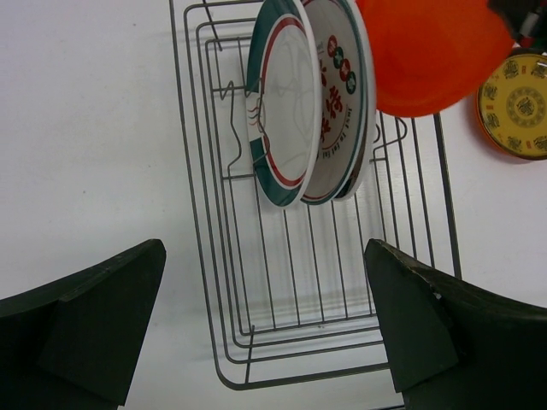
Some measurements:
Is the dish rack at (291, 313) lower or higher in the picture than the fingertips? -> lower
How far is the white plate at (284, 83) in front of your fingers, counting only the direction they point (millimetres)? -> 219
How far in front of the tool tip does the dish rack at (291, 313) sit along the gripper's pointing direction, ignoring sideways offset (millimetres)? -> 84
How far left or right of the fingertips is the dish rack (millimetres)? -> 26 to the right
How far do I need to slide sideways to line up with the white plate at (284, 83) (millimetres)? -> 14 to the right
